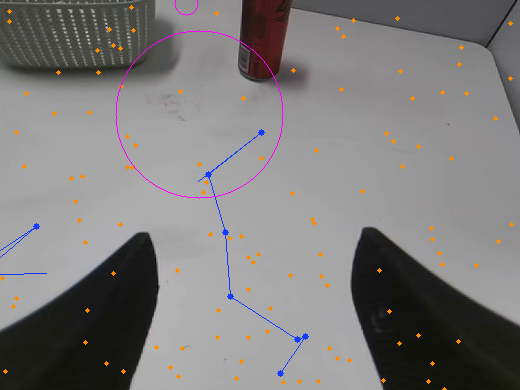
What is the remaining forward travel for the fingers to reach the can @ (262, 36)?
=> ~38.3 centimeters
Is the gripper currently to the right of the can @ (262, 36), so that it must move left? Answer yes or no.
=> no
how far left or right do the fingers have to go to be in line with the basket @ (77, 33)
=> left 18.7 centimeters
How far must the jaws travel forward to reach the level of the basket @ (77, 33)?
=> ~36.6 centimeters
